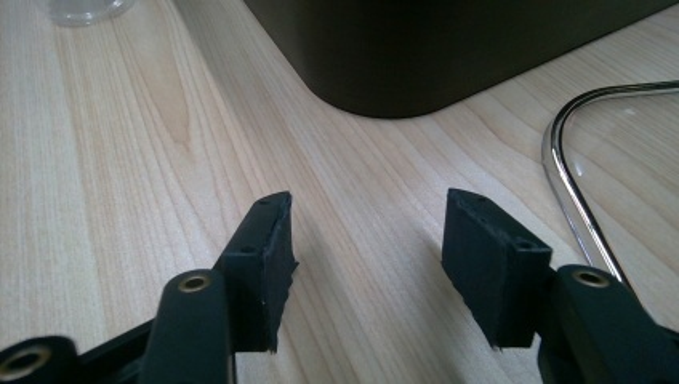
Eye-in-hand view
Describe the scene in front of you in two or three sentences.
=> A light surface with a wood-grain pattern fills most of the view. A large dark object with a rounded corner stands at the top, a bent shiny metal rod or wire lies on the right, and part of something clear shows at the top left. Two dark gripper fingers reach in from the bottom.
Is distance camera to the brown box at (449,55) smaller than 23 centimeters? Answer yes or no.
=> yes
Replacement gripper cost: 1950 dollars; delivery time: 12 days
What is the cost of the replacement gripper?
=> The replacement gripper costs 1950 dollars.
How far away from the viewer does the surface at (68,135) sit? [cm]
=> That's 14.1 centimeters.
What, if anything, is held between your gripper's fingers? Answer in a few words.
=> Nothing, the gripper is empty.
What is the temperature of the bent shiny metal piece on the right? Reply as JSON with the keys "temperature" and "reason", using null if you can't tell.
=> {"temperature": null, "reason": "Temperature can't be determined from a photo."}
